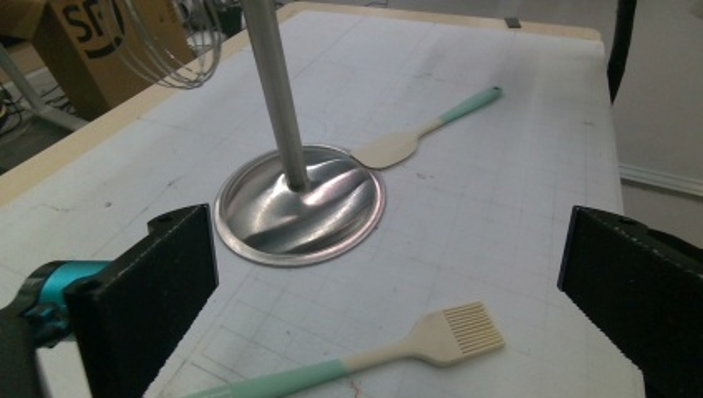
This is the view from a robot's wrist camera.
> Give me the range from the camera to the point at [673, 78]. Report lengths in centimeters. A rough figure will do. Spell it out.
One hundred sixty-one centimetres
> Which is closest to the camera between the brush at [390, 352] and the point at [329, 199]?
The brush at [390, 352]
> Tell me the distance from the camera to the point at [100, 234]. Report lengths in centimeters. A rough figure will do. Spell it out.
Twenty-nine centimetres
> Say the depth of the point at [289, 340]. Report lengths in centimeters. A rough figure will do. Spell it out.
Twenty-two centimetres
